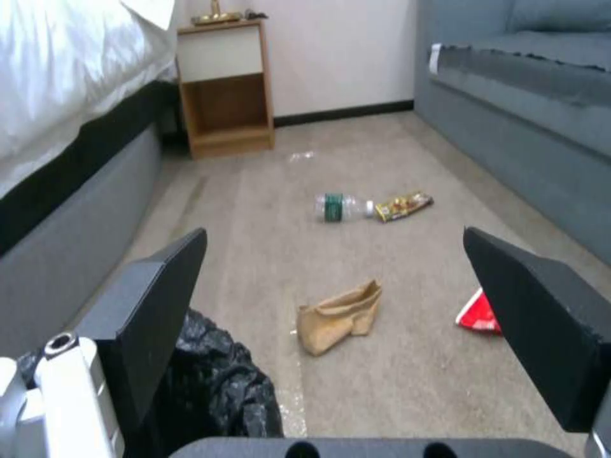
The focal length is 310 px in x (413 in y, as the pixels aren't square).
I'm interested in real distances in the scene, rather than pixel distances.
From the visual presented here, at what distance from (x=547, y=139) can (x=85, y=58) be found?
117.9 centimetres

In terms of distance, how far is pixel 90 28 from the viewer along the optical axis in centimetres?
81.4

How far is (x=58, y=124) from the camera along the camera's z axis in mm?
657

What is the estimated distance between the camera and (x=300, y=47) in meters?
1.69

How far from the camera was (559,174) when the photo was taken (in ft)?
2.59

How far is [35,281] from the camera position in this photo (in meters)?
0.64

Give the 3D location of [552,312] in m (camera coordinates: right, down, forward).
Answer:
(0.067, 0.016, 0.085)

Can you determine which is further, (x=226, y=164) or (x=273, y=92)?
(x=273, y=92)

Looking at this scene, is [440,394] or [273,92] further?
[273,92]

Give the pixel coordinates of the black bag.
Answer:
(217,388)

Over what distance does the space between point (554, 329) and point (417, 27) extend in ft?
6.11

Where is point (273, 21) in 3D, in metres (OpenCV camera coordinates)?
(-0.177, -0.834, 1.640)

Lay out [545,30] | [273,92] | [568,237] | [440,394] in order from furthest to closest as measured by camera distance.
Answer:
[273,92], [545,30], [568,237], [440,394]

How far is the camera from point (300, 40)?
5.516 feet

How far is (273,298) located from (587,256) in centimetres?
74.6

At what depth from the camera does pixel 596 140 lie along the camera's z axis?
0.68 meters

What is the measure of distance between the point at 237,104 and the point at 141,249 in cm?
93.8

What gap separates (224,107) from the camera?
5.550ft
